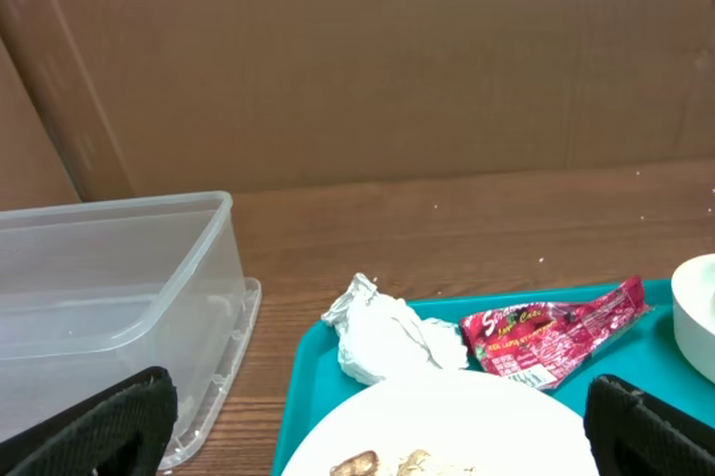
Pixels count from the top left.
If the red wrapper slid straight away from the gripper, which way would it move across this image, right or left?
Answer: right
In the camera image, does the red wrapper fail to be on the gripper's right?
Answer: no
